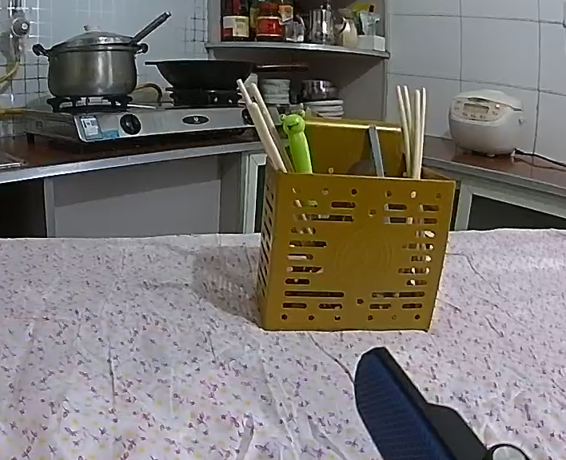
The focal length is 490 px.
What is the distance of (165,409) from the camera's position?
0.931 ft

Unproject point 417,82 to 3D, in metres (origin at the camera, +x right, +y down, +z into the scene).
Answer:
(0.572, -0.580, 1.904)

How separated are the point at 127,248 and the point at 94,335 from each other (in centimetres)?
19.3

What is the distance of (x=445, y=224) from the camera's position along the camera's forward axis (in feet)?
1.305

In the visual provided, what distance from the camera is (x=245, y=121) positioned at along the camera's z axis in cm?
143.2

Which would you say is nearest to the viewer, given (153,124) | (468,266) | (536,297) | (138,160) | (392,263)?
(392,263)

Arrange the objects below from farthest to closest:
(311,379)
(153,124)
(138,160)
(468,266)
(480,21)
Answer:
(480,21) → (153,124) → (138,160) → (468,266) → (311,379)

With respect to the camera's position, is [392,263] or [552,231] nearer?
[392,263]

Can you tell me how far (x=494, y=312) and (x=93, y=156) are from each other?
34.63 inches

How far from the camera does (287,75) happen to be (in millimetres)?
2077

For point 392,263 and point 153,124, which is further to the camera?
point 153,124

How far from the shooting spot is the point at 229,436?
269mm

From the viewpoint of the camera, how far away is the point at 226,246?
565mm

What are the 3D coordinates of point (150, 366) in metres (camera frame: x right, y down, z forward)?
(-0.089, 0.096, 0.325)

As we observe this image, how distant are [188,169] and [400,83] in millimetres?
1095

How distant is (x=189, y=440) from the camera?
262 mm

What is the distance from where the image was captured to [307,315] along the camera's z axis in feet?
1.319

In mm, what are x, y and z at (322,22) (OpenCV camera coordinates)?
(188, -799, 1820)

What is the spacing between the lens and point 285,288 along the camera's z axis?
0.393 meters

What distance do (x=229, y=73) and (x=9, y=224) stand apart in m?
0.822

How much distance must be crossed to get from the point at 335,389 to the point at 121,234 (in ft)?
3.175

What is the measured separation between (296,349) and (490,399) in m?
0.155
